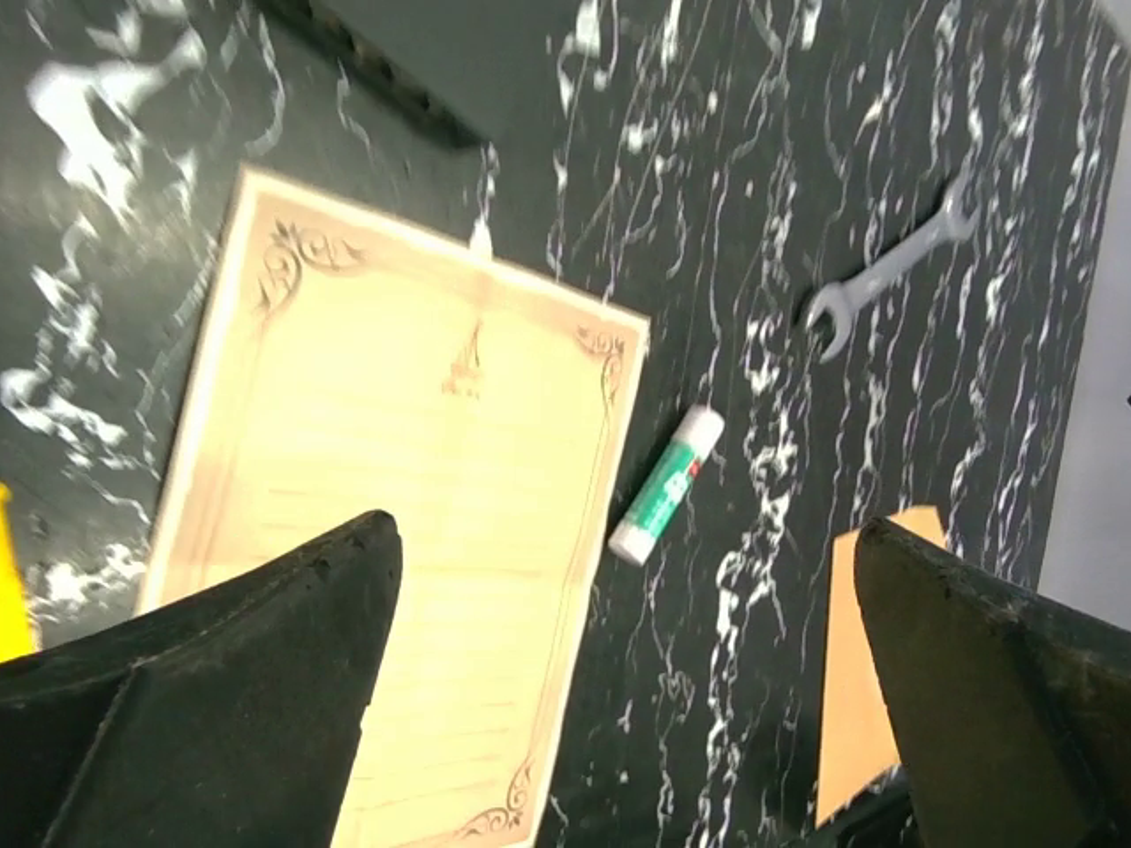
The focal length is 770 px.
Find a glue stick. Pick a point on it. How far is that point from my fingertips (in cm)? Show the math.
Where the fingertips would meet: at (624, 522), depth ≈ 14.9 cm
Glue stick: at (663, 493), depth ≈ 36.6 cm
Ahead = object depth - fingertip depth = 36.6 - 14.9 = 21.7 cm
Right of the fingertips ≈ 1.5 cm
Down from the fingertips ≈ 1.2 cm
Total distance = √(ahead² + right² + down²) = √(21.7² + 1.5² + 1.2²) = 21.8 cm
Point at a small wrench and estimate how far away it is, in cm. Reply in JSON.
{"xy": [840, 299], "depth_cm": 45.6}
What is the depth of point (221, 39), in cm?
22.7
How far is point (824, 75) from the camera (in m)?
0.429
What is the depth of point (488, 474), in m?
0.315
